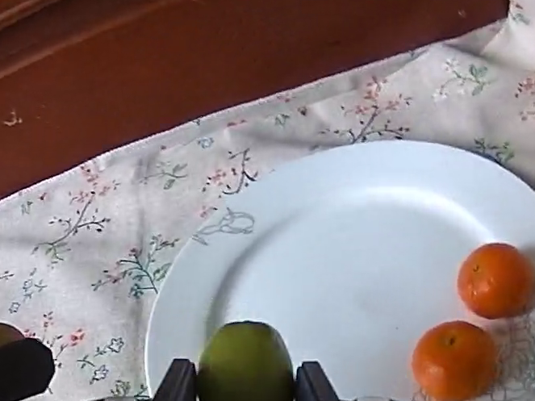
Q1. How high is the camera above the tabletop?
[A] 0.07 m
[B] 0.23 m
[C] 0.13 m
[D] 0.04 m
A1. B

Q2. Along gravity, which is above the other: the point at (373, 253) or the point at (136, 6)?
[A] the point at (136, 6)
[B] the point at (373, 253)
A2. A

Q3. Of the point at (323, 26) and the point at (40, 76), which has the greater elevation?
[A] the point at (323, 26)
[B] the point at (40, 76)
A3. B

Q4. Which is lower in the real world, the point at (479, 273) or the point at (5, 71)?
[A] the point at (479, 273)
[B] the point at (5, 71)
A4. A

